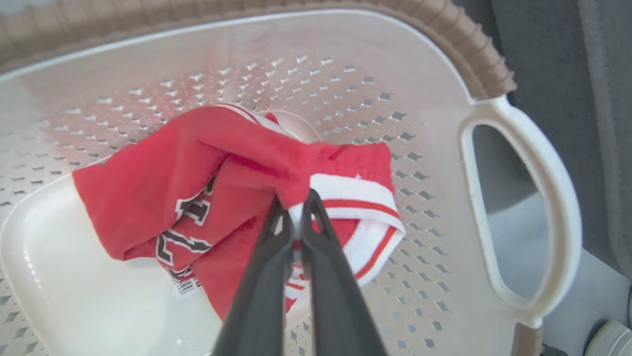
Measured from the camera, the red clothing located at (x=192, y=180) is 140 millimeters away.
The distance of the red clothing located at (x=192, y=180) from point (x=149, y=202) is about 46 millimeters.
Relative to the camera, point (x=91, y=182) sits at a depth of 171 millimeters.
